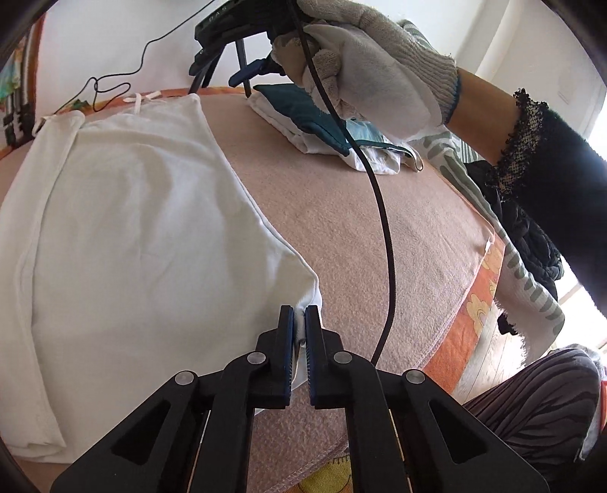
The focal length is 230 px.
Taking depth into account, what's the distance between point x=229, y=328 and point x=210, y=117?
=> 29.8 centimetres
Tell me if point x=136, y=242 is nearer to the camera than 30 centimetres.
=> yes
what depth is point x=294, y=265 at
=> 14.7 centimetres
